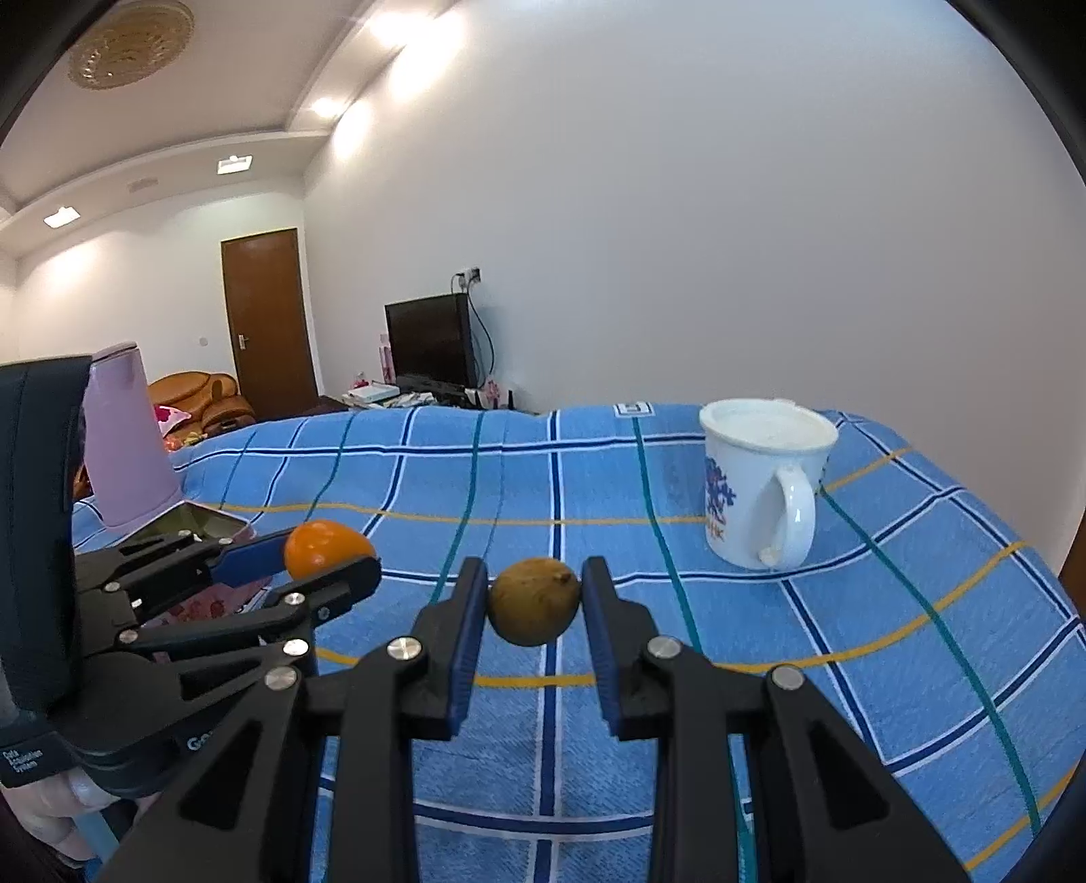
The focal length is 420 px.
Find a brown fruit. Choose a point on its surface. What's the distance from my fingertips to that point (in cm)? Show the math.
Where the fingertips would meet: pixel (534, 580), depth ~ 12.9 cm
Brown fruit: pixel (535, 600), depth ~ 11.3 cm
Ahead = object depth - fingertip depth = 11.3 - 12.9 = -1.6 cm
Right of the fingertips ~ 0.0 cm
Down from the fingertips ~ 0.1 cm
Total distance = sqrt(ahead**2 + right**2 + down**2) = sqrt((-1.6)**2 + 0.0**2 + 0.1**2) = 1.6 cm
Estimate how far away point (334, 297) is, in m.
3.198
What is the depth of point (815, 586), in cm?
21.6
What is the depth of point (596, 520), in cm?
32.8
